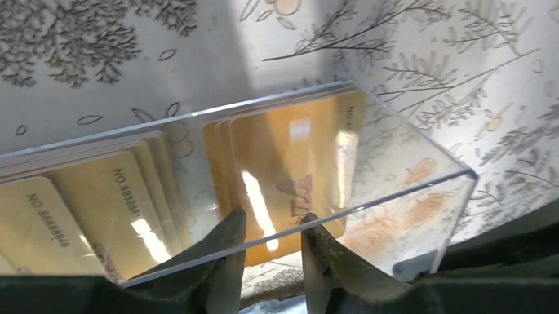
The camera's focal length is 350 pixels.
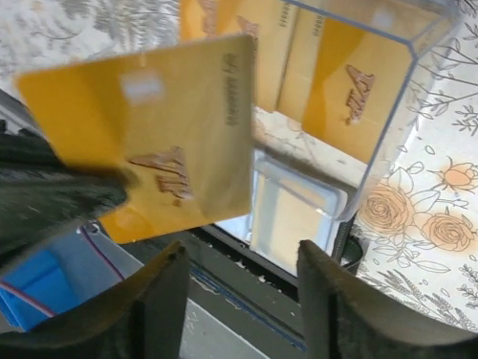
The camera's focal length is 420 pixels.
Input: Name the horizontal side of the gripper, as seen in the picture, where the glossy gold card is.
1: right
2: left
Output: 2: left
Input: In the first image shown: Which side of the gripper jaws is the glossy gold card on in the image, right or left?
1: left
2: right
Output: 1: left
